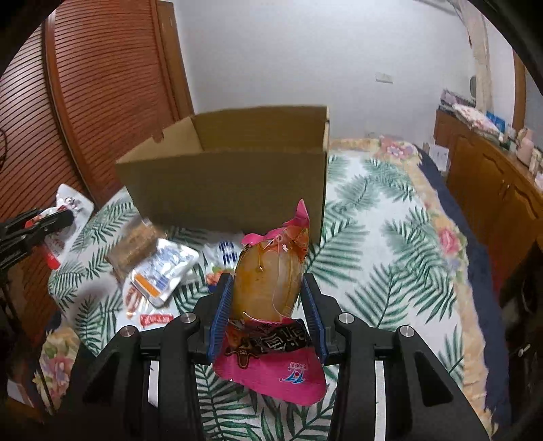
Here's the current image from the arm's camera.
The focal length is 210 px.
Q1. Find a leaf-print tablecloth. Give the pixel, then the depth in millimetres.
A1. (384, 271), 213 millimetres

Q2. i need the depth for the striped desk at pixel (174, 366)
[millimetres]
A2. Not in frame.

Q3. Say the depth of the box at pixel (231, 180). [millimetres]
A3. 223 millimetres.

